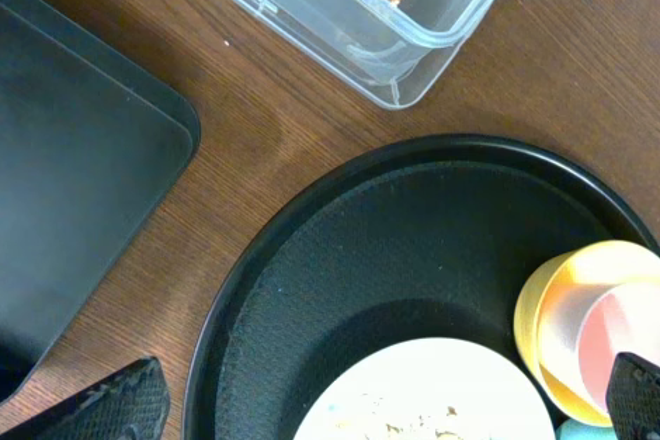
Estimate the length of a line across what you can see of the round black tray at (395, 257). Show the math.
True size: about 30.2 cm
Opposite edges: (193, 364), (613, 193)
Size in pixels = sqrt((613 - 193)^2 + (364 - 193)^2) = 453 px
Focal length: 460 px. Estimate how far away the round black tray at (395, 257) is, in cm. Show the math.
Depth = focal length * true size / size in pixels = 460 * 30.2 / 453 = 30.7 cm
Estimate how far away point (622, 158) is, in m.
0.363
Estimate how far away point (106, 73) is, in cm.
26.5
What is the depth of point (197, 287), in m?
0.277
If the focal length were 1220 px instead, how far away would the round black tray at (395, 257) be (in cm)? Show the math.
Depth = focal length * true size / size in pixels = 1220 * 30.2 / 453 = 81.3 cm
